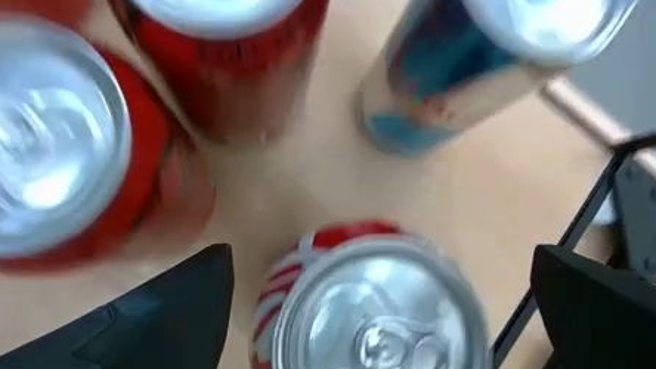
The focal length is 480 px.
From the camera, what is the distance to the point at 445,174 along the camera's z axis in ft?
0.822

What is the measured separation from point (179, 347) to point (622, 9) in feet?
0.430

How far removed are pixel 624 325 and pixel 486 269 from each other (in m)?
0.178

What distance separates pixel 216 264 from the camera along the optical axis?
0.096 metres

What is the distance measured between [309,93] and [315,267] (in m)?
0.148

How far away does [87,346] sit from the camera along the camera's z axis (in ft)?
0.209

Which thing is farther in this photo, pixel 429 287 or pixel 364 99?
pixel 364 99

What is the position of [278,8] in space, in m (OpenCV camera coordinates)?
(-0.012, -0.045, 0.123)

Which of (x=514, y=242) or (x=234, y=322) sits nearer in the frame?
(x=514, y=242)

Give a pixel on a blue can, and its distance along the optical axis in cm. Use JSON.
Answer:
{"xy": [516, 28], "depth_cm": 11.9}

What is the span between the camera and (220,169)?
9.34 inches

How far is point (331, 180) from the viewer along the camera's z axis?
243 millimetres

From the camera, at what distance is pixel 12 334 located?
0.852 ft

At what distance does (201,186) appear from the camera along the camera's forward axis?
19.3cm

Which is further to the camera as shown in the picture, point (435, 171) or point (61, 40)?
point (435, 171)

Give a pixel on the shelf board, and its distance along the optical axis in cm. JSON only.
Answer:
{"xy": [322, 179], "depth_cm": 24.3}

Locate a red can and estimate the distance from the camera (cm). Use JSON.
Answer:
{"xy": [368, 340], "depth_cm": 11.3}

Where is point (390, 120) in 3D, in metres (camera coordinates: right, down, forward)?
(0.027, -0.028, 0.206)

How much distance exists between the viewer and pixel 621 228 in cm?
28.6

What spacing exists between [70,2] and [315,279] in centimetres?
18.5
